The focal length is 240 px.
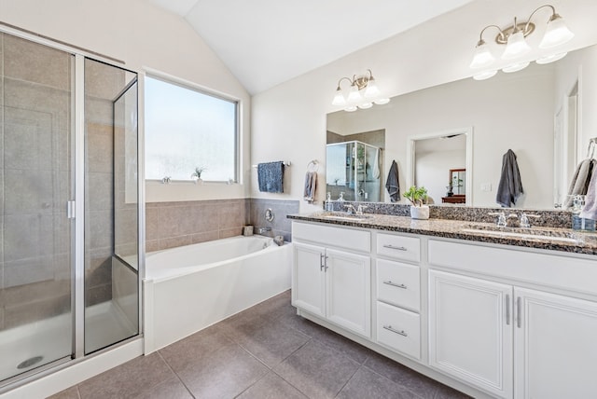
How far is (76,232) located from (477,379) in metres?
2.50

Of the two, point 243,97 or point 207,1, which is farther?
point 243,97

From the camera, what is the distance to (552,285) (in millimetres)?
1062

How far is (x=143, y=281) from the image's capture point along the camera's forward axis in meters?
1.73

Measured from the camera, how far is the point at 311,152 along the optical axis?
2.79 m

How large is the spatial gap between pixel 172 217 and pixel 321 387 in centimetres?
219

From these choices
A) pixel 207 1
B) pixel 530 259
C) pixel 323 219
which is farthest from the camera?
pixel 207 1

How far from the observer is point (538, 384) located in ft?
3.62

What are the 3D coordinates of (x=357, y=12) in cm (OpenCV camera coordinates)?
(50, -159, 206)

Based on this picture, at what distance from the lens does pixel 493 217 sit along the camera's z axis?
171 centimetres

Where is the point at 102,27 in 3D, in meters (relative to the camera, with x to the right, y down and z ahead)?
(-1.72, -1.51, 2.14)

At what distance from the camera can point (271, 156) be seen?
10.4 ft

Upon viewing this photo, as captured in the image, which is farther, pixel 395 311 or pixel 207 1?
pixel 207 1

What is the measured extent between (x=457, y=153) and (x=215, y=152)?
265 cm

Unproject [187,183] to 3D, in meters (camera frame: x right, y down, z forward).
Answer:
(-1.30, -0.19, 2.84)

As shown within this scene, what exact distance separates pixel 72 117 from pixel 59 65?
0.36 m

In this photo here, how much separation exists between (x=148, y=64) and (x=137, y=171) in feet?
4.55

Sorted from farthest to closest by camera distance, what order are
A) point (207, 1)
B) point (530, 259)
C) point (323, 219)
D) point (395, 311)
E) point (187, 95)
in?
point (187, 95)
point (207, 1)
point (323, 219)
point (395, 311)
point (530, 259)

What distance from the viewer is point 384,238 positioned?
61.6 inches

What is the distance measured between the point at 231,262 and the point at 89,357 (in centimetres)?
107

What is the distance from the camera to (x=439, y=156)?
1.94 m

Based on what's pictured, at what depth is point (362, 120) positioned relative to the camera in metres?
2.40

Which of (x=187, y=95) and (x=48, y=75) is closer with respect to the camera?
(x=48, y=75)
